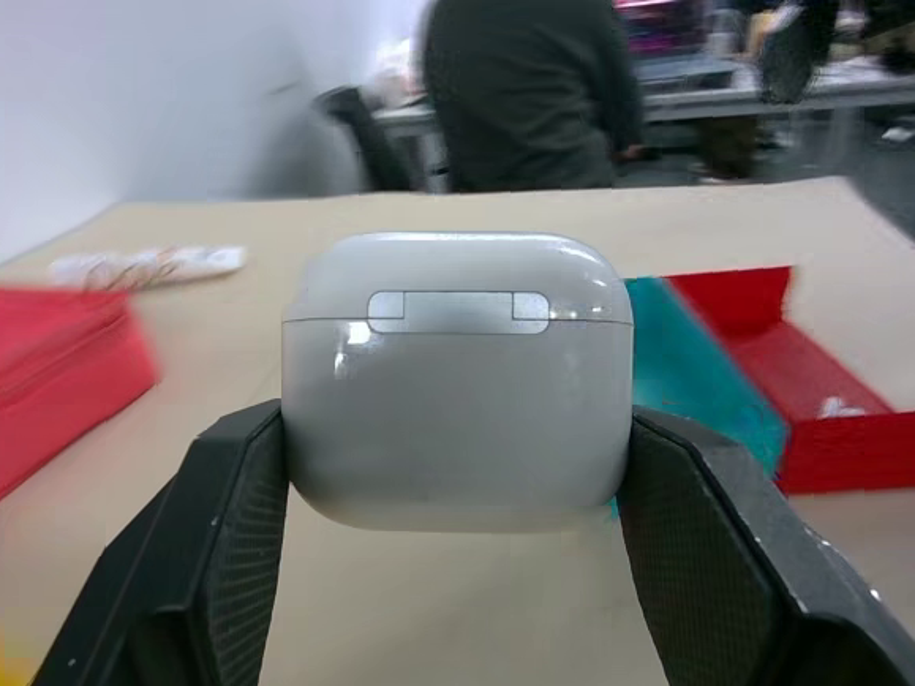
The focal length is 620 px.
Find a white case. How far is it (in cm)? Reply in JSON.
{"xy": [457, 364], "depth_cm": 8.6}
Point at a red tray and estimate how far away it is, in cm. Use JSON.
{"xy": [15, 372], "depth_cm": 31.0}
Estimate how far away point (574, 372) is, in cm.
8.7
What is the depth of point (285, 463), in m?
0.096
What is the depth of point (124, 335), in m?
0.359
